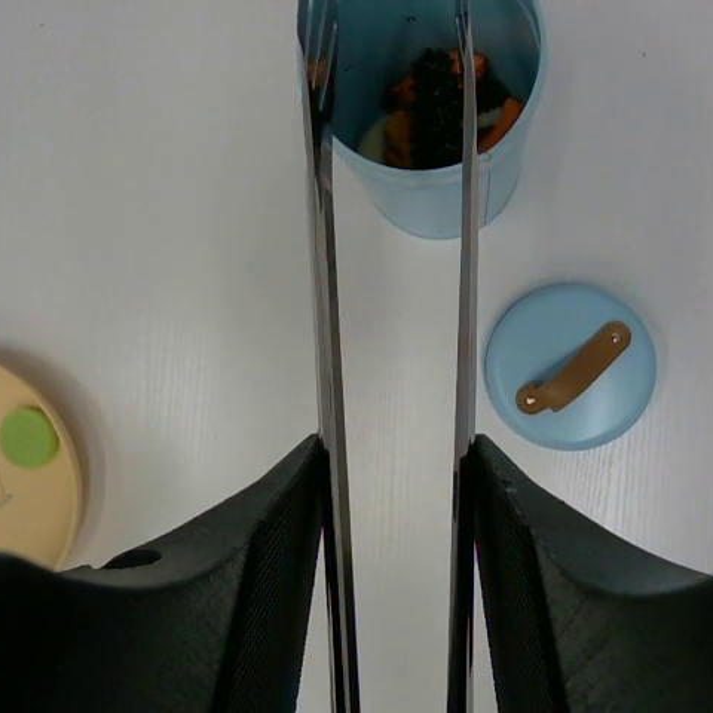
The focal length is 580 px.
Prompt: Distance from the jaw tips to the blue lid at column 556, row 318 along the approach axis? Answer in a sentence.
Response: In the gripper's forward direction, the gap from the tips to the blue lid measures 17.8 centimetres.

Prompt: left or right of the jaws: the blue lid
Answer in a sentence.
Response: Relative to my fingers, the blue lid is on my right.

